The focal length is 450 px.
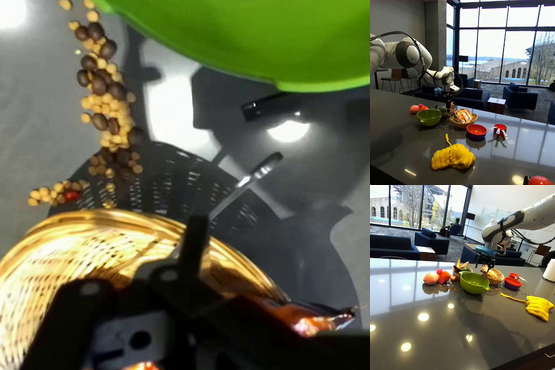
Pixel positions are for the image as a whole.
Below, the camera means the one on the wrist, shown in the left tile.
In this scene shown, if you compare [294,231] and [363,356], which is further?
[294,231]

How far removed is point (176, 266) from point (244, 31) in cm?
12.9

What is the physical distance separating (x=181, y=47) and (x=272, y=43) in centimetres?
5.6

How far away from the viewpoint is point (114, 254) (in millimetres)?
275

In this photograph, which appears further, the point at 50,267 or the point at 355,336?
the point at 50,267

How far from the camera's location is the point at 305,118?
0.806 ft

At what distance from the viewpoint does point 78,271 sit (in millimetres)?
268

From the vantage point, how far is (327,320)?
0.189 metres

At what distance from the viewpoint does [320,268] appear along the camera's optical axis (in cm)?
27.8

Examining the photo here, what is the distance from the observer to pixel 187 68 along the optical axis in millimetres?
244

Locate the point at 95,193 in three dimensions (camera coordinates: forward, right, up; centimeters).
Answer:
(27.4, -5.2, -0.5)

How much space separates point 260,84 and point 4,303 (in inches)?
6.79

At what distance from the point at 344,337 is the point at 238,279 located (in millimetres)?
132

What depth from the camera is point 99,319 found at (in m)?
0.101

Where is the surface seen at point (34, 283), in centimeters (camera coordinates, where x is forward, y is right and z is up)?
(24.0, -7.5, -5.0)

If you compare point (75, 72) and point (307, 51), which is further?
point (75, 72)

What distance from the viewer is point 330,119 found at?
0.801 ft
